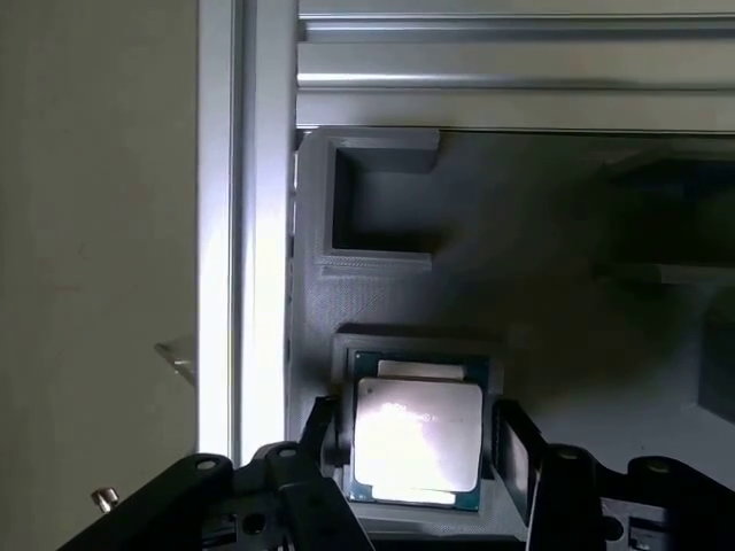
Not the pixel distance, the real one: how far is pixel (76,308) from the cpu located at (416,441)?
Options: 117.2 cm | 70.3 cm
117.2 cm
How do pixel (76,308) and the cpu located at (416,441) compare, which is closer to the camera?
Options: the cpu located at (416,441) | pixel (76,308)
the cpu located at (416,441)
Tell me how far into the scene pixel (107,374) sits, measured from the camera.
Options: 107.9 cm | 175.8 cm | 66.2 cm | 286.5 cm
107.9 cm
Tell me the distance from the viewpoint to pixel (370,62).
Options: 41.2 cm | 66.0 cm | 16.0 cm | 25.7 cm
16.0 cm
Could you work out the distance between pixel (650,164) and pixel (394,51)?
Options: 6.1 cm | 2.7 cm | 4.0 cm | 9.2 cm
9.2 cm
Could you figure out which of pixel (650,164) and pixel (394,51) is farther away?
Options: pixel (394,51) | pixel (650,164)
pixel (394,51)
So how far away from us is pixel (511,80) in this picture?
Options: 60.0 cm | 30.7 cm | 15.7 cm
15.7 cm
